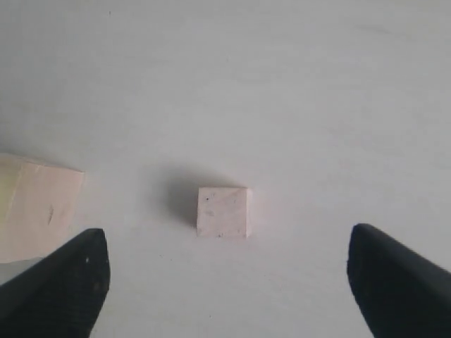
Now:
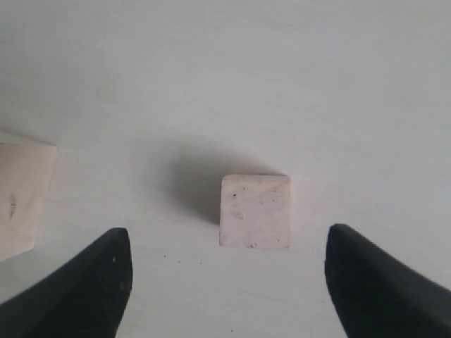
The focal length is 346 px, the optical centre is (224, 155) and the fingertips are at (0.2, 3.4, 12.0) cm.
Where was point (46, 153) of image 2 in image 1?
[76, 177]
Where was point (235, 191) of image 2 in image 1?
[207, 195]
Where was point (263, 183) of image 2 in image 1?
[228, 189]
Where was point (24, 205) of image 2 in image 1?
[58, 214]
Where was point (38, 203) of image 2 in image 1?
[69, 213]
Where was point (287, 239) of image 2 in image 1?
[244, 229]
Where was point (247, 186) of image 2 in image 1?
[216, 192]
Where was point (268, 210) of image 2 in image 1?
[231, 209]
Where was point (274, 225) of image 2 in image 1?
[235, 220]
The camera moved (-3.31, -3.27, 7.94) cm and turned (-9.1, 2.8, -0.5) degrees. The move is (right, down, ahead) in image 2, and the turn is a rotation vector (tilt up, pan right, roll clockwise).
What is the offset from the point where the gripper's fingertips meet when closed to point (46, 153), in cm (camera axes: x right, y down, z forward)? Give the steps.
Match in image 1: (76, 177)
Lens distortion: small
Corrected for the turn = (76, 177) rotated by (9.1, -2.8, 0.5) degrees = (55, 120)
Disparity in y = 120 - 153 = -33 px
Pixels from centre = 120 - 155 = -35 px
Depth = (focal length * move down - pixels from centre * move ahead) / disparity = (346 * (-3.27) - (-35) * 7.94) / (-33) = (-1131.42 - (-277.9)) / (-33) = -853.52 / (-33) = 25.9 cm
Right of the camera ≈ -13.2 cm
Down from the camera ≈ -0.1 cm
Offset = (right, down, depth) - fingertips = (-13.2, -0.1, 25.9) - (0.2, 3.4, 12.0) = (-13.4, -3.5, 13.9) cm
Between the fingers? no
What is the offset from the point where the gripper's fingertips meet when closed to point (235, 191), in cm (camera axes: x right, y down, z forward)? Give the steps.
Match in image 1: (207, 195)
Lens distortion: small
Corrected for the turn = (207, 195) rotated by (9.1, -2.8, 0.5) degrees = (190, 140)
Disparity in y = 140 - 191 = -51 px
Pixels from centre = 140 - 155 = -15 px
Depth = (focal length * move down - pixels from centre * move ahead) / disparity = (346 * (-3.27) - (-15) * 7.94) / (-51) = (-1131.42 - (-119.1)) / (-51) = -1012.32 / (-51) = 19.8 cm
Right of the camera = (x - centre x) * depth / focal length = (235 - 224) * 19.8 / 346 = 0.6 cm
Down from the camera = (y - centre y) * depth / focal length = (191 - 155) * 19.8 / 346 = 2.1 cm
Offset = (right, down, depth) - fingertips = (0.6, 2.1, 19.8) - (0.2, 3.4, 12.0) = (0.4, -1.3, 7.8) cm
Between the fingers? no
